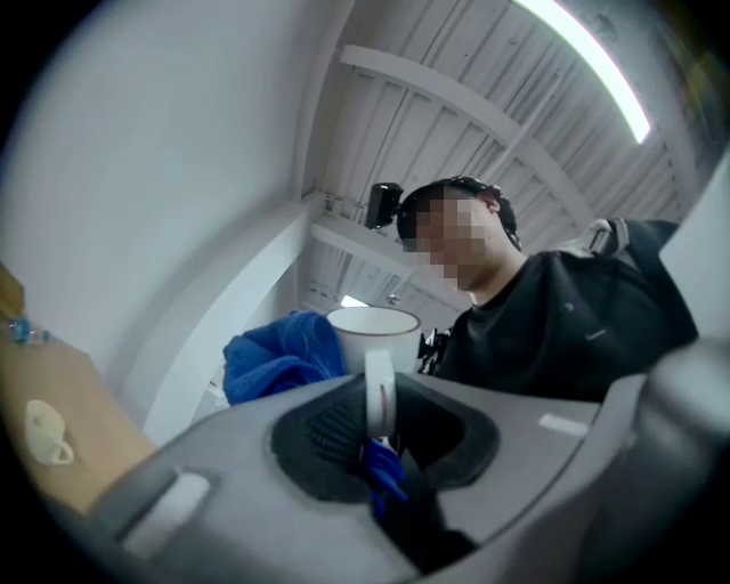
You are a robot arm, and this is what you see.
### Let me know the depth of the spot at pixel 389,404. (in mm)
93 mm

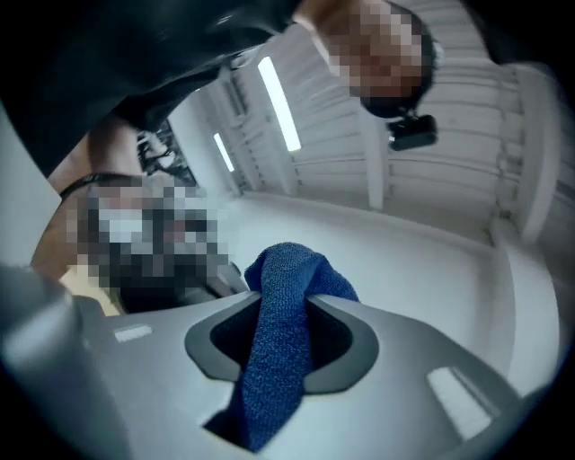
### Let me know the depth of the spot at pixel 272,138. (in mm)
2086 mm

